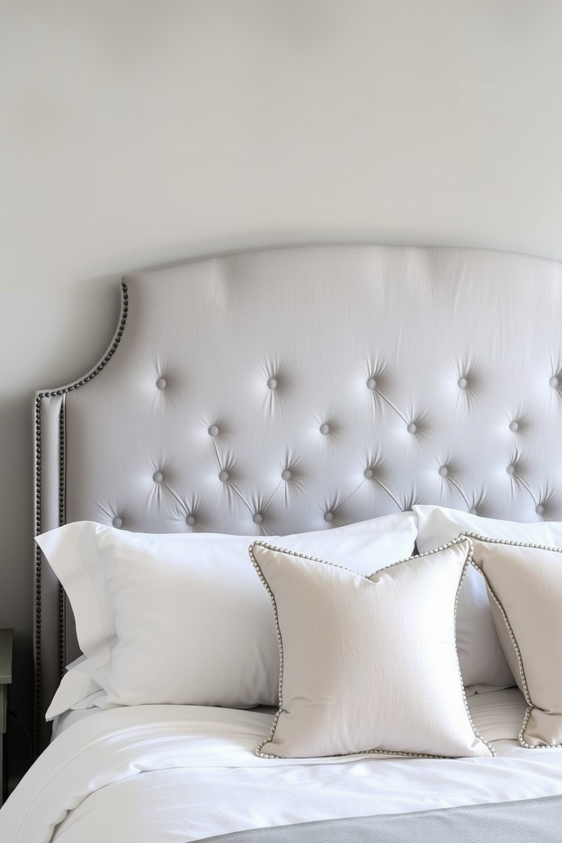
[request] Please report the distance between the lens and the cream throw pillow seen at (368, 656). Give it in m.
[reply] Around 2.210 meters.
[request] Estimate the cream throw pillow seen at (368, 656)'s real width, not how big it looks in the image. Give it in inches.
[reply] Around 20.4 inches.
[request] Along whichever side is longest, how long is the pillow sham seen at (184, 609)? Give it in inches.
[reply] Around 27.8 inches.
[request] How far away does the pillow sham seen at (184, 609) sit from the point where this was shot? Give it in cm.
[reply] Around 238.7 centimeters.
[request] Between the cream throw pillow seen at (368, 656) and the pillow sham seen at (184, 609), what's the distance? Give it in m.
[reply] Around 0.404 meters.
